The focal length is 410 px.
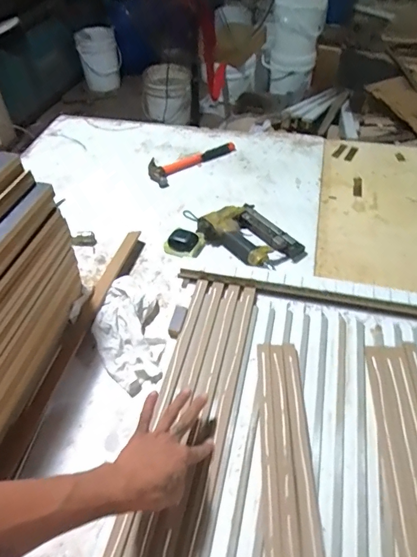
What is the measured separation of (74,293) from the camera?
73.7 centimetres

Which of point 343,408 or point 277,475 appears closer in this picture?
point 277,475

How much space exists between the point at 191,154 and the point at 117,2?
1793 millimetres

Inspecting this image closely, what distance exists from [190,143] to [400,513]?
37.81 inches

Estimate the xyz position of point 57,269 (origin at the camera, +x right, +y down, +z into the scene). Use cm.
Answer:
(-24.4, -1.4, 66.9)

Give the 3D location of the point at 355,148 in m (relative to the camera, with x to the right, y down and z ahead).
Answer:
(0.394, -0.348, 1.108)

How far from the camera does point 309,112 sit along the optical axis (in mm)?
1961

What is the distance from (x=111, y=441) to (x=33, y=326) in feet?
0.68

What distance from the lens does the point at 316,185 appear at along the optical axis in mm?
1005

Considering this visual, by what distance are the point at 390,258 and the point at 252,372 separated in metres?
0.41

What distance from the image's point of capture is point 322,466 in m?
0.56

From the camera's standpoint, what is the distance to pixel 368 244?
87.3cm

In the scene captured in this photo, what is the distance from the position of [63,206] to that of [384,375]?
780mm

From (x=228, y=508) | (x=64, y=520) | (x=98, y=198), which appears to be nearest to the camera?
(x=64, y=520)

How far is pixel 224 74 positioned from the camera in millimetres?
2306

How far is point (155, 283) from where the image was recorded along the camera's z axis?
2.668ft

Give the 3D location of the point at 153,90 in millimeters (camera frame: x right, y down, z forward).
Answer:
(-279, -960, 2113)

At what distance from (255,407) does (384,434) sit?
0.18 m

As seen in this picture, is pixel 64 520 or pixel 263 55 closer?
pixel 64 520

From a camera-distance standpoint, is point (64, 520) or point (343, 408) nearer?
point (64, 520)

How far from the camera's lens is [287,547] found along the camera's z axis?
492mm

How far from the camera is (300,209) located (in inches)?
37.24

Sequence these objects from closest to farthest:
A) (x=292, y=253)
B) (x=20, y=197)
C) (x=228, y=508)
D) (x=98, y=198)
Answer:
(x=228, y=508)
(x=20, y=197)
(x=292, y=253)
(x=98, y=198)
